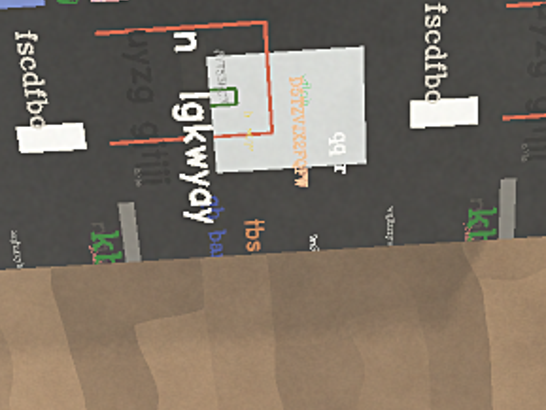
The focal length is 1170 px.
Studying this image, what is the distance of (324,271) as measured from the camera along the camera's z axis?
28.9 cm

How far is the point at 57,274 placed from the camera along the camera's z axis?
0.942 feet

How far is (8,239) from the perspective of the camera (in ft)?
0.837

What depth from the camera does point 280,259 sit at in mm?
287

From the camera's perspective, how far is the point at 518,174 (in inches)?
9.87

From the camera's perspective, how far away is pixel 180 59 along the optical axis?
23.5 centimetres
